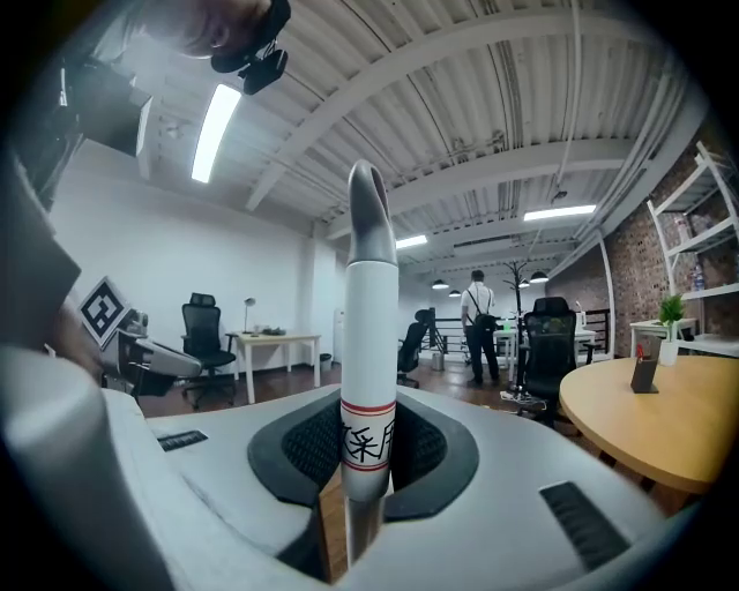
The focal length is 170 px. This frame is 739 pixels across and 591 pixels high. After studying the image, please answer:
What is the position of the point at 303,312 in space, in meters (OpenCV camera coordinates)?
(-2.059, 0.703, 5.703)

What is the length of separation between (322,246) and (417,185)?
367.3cm

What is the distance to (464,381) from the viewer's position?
4.04 metres

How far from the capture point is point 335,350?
6177mm

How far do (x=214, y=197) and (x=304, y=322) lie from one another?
4567 mm

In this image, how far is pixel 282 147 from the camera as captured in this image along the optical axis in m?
2.67

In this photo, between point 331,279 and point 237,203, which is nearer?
point 237,203

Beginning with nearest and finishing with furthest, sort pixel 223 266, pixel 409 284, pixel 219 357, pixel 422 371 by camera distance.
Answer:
1. pixel 219 357
2. pixel 223 266
3. pixel 422 371
4. pixel 409 284

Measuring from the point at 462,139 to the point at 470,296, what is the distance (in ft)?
11.05

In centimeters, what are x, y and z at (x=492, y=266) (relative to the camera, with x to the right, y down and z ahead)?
(746.7, -147.6, 889.9)

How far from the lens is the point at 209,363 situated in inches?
91.47

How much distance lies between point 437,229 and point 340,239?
388.0 centimetres

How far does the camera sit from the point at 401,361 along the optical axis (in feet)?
11.72

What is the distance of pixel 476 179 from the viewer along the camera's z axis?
9.980 ft

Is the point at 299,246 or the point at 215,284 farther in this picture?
the point at 299,246

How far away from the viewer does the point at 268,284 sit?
15.627ft

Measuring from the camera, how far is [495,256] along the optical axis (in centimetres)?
758.2
